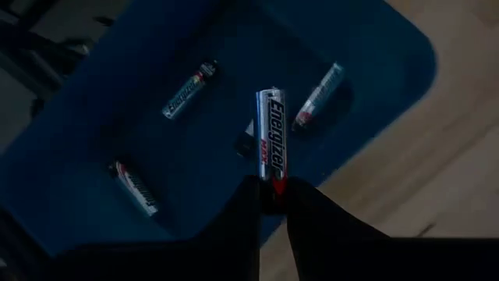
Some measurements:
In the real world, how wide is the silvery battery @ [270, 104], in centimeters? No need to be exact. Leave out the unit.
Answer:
1
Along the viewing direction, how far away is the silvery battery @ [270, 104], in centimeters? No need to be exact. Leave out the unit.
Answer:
9
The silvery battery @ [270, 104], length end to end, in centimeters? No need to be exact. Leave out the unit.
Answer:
4
